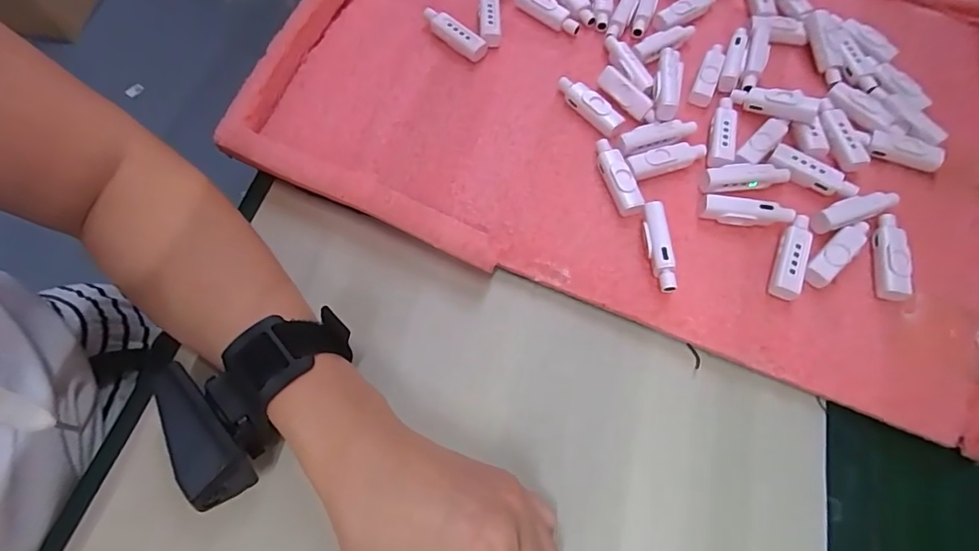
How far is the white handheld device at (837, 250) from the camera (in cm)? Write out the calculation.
Edges: (866, 222), (808, 283)
True span ~ 5.2 cm
Apparent span = sqrt((866 - 808)**2 + (283 - 222)**2) = 84 px
Focal length ~ 490 px
Distance = focal length * true span / apparent span = 490 * 5.2 / 84 = 30.3 cm
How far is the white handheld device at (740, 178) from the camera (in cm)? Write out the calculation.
Edges: (701, 180), (790, 173)
True span ~ 5.9 cm
Apparent span = sqrt((790 - 701)**2 + (180 - 173)**2) = 89 px
Distance = focal length * true span / apparent span = 490 * 5.9 / 89 = 32.5 cm
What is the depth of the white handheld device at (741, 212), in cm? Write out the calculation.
Edges: (700, 206), (794, 218)
True span ~ 6.1 cm
Apparent span = sqrt((794 - 700)**2 + (218 - 206)**2) = 95 px
Distance = focal length * true span / apparent span = 490 * 6.1 / 95 = 31.5 cm
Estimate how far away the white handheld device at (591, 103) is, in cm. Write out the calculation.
Edges: (559, 78), (619, 130)
True span ~ 5.5 cm
Apparent span = sqrt((619 - 559)**2 + (130 - 78)**2) = 79 px
Distance = focal length * true span / apparent span = 490 * 5.5 / 79 = 34.1 cm
